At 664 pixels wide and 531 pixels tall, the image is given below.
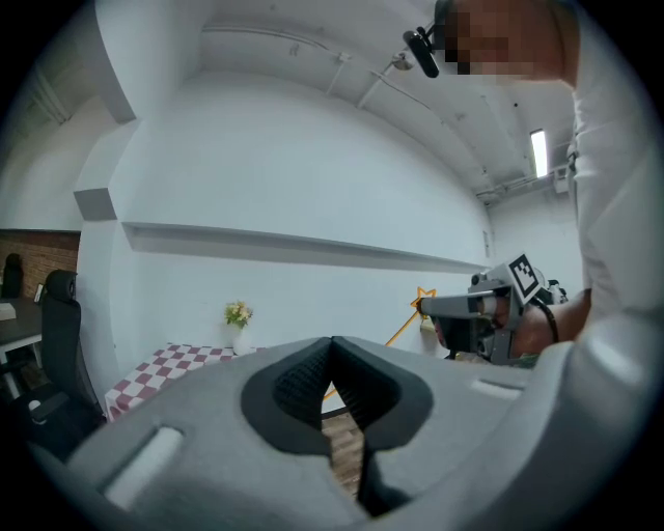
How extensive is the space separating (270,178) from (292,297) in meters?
0.779

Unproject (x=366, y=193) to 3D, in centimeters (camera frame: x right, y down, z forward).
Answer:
(27.5, -56.6, 117.6)

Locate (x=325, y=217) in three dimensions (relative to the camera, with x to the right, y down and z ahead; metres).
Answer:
(-0.047, -0.308, 1.003)

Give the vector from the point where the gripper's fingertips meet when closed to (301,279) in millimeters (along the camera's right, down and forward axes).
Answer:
(-220, 53, 945)

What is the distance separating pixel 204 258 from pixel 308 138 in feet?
3.704

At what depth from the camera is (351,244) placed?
109.5 cm

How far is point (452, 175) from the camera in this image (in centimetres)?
209.2

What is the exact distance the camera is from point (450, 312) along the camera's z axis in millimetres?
175

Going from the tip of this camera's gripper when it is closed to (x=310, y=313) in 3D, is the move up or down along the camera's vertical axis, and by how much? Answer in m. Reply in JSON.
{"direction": "down", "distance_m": 0.296}

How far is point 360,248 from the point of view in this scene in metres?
1.273

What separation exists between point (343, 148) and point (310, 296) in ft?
3.981

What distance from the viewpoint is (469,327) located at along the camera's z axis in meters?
0.182

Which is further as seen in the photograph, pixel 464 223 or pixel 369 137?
pixel 464 223

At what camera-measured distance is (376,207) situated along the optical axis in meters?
1.203

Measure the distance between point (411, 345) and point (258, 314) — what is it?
1548 millimetres

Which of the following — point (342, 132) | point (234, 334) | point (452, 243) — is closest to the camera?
point (234, 334)

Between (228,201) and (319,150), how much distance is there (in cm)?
75.1

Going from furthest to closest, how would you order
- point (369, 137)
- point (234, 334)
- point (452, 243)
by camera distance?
point (452, 243)
point (369, 137)
point (234, 334)

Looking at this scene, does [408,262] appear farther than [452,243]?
No

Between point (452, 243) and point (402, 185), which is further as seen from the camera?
point (452, 243)

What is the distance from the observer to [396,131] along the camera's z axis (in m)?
1.521

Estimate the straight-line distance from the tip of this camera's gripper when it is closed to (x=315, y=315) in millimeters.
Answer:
1023

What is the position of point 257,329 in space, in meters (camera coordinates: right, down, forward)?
(-0.480, 0.421, 0.910)

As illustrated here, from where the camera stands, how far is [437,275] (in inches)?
67.81

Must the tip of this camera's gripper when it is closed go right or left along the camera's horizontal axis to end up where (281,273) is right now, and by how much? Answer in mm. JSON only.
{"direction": "left", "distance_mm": 343}

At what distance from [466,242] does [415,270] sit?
1.328m

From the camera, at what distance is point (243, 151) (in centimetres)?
80.2
